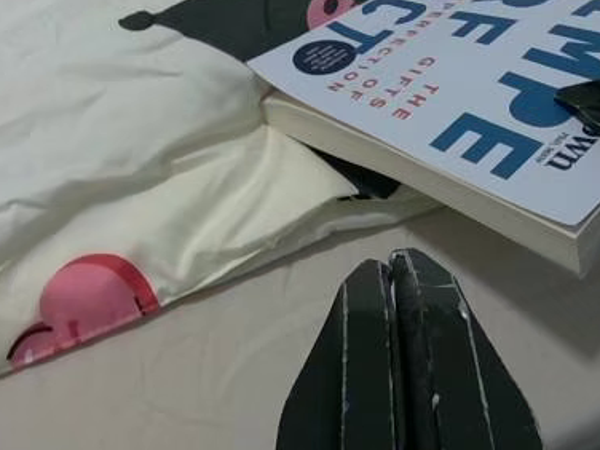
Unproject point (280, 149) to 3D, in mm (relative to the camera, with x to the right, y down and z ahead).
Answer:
(-9, -38, 335)

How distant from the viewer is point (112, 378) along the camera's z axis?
0.300 meters

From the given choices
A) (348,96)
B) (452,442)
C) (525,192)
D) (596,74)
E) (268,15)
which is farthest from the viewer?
(268,15)

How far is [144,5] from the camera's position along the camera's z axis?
1.190 feet

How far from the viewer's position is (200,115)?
1.072ft

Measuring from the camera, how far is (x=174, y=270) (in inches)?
12.21

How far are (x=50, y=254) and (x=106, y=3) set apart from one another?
14.8 cm

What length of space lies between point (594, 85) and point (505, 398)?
226 millimetres

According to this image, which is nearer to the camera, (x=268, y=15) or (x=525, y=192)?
(x=525, y=192)

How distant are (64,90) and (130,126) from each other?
0.040 metres

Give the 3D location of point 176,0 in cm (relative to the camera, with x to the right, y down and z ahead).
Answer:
(-6.7, -12.3, 36.6)

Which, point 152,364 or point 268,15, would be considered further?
point 268,15

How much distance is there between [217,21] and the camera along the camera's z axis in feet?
1.163

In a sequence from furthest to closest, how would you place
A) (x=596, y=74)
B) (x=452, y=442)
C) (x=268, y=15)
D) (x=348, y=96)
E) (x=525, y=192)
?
(x=268, y=15) → (x=348, y=96) → (x=596, y=74) → (x=525, y=192) → (x=452, y=442)

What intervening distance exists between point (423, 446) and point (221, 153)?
26.9cm

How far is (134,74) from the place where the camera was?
0.333m

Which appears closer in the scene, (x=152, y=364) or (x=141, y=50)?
(x=152, y=364)

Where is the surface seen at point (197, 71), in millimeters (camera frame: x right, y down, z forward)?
(-51, -78, 336)

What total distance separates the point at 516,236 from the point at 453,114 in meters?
0.066

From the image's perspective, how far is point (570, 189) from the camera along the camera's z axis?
0.778ft

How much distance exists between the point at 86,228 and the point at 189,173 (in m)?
0.053

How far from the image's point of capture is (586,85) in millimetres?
263

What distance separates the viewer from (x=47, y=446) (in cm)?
28.8
